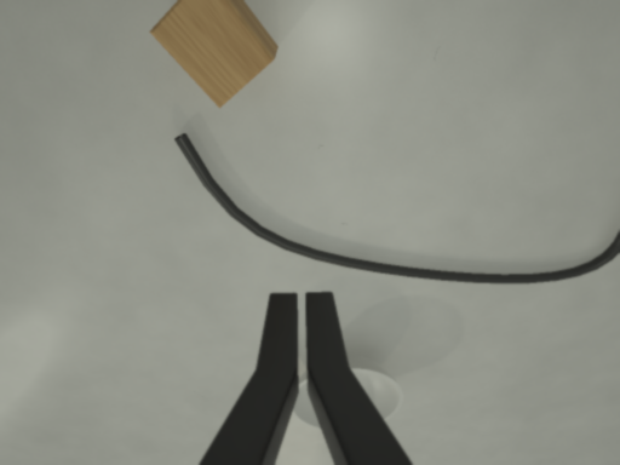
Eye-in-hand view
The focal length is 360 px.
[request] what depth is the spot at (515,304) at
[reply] Roughly 267 mm
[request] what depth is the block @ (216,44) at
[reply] Roughly 134 mm
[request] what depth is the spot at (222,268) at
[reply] Roughly 239 mm
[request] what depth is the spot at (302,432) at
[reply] Roughly 366 mm
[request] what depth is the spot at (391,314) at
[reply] Roughly 269 mm
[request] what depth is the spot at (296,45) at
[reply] Roughly 165 mm
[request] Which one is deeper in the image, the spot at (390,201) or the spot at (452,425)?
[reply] The spot at (452,425)
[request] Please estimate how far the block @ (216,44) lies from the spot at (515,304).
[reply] Roughly 259 mm
